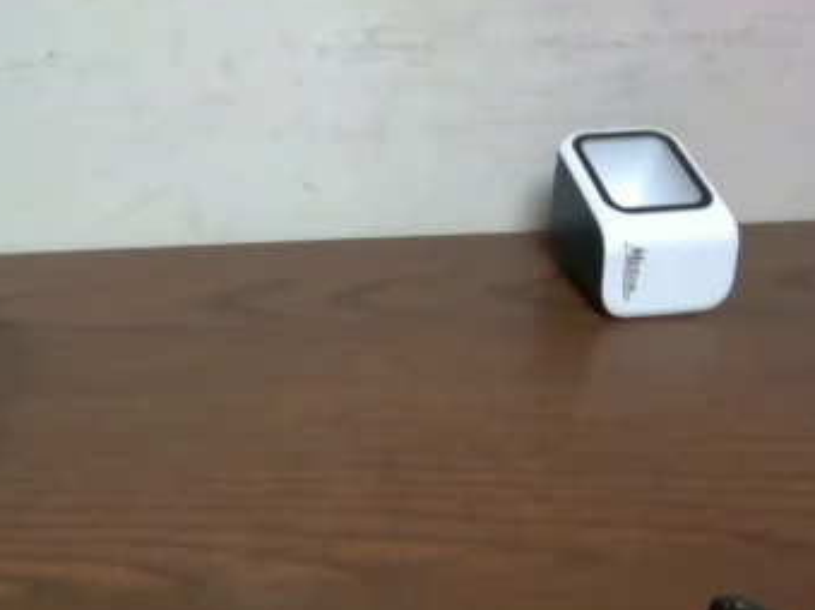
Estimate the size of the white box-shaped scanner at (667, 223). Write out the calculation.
True size ~ 11.8 cm
Edge pixels: (551, 223), (734, 223)
Size in pixels = 734 - 551 = 183 px
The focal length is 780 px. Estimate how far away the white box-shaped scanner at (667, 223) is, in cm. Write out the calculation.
Distance = focal length * true size / size in pixels = 780 * 11.8 / 183 = 50.3 cm
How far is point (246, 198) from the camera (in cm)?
60.4
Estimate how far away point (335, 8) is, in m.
0.534
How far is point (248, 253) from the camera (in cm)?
60.4
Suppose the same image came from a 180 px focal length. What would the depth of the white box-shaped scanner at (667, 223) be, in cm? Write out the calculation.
Distance = focal length * true size / size in pixels = 180 * 11.8 / 183 = 11.6 cm
